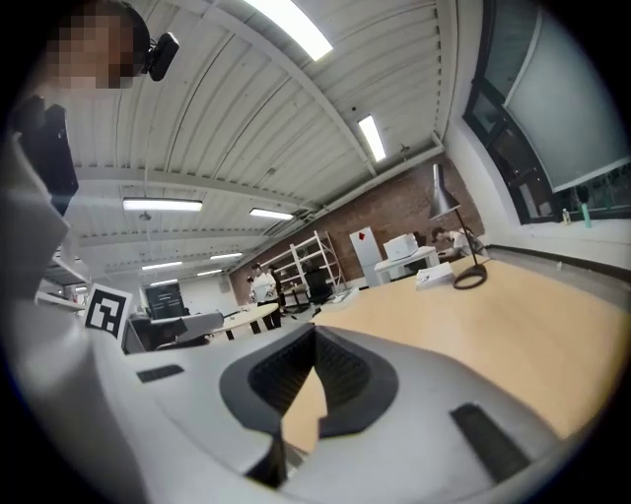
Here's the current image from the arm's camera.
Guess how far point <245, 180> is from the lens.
about 239.1 cm

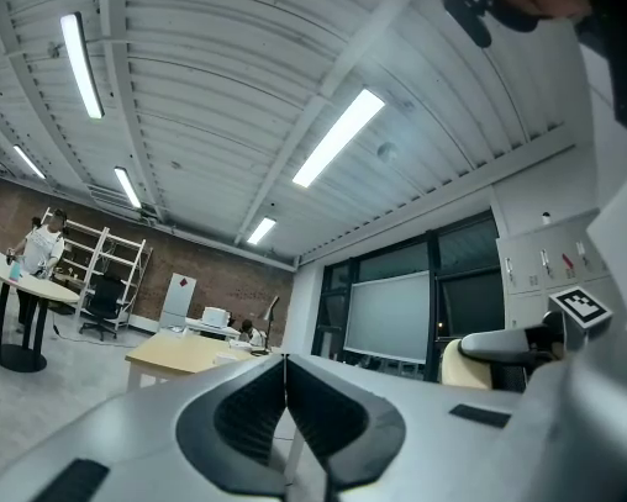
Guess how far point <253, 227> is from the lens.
about 392.2 cm

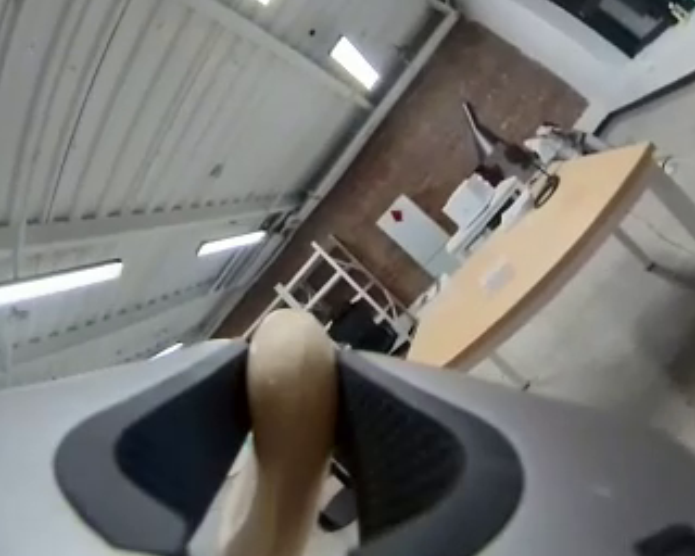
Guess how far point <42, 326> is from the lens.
about 272.6 cm

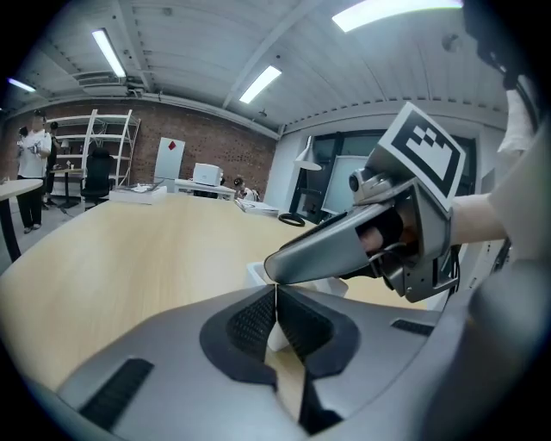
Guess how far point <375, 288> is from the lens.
about 23.4 cm

